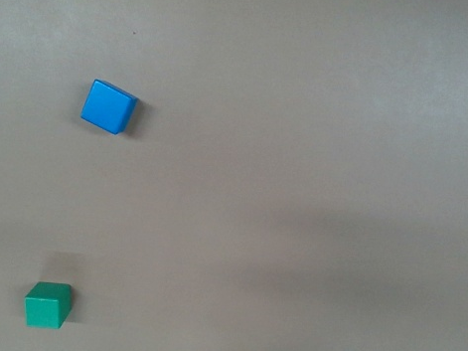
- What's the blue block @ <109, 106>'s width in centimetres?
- 5.4 cm
